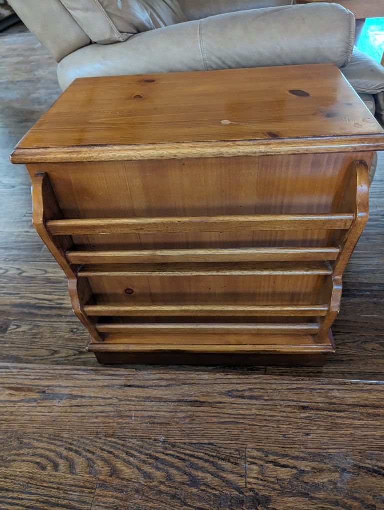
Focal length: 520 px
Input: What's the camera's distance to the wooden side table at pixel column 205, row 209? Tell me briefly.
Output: About 796 millimeters.
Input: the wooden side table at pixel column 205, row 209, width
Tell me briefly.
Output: It measures about 510 millimeters.
